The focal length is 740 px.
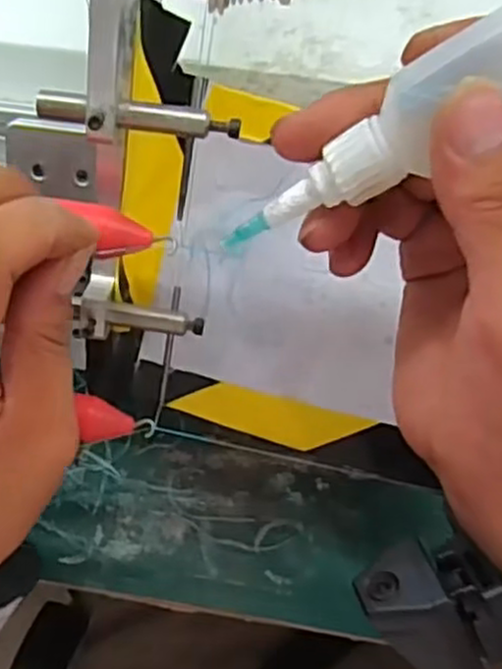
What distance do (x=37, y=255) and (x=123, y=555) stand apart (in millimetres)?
237

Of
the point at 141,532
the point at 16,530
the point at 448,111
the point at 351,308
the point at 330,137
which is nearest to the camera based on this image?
the point at 448,111

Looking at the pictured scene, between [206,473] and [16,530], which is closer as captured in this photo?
[16,530]

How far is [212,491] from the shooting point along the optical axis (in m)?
0.420

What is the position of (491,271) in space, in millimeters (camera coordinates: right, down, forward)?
(64, -16, 210)

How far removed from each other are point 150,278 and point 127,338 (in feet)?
0.098

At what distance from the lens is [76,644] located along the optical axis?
1.685 ft

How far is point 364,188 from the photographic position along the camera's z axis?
0.233 meters

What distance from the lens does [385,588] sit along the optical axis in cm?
26.5

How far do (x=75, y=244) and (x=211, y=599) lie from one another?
0.802 feet

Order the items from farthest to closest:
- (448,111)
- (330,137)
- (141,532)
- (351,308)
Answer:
(141,532), (351,308), (330,137), (448,111)

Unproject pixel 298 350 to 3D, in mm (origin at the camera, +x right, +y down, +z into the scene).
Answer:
(21, 8, 346)

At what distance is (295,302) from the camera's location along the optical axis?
33.8 cm

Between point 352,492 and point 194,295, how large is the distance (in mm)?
161

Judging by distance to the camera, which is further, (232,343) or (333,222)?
(232,343)

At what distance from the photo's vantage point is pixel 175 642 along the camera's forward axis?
0.515 meters

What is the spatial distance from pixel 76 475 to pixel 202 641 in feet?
0.605

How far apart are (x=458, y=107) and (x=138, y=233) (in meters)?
0.114

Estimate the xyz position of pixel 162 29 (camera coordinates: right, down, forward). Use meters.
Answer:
(-0.035, -0.117, 0.293)

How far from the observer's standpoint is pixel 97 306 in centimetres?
29.9

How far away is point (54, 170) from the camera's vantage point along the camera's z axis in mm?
330

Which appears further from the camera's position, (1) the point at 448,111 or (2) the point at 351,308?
(2) the point at 351,308

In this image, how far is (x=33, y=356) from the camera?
0.775 ft
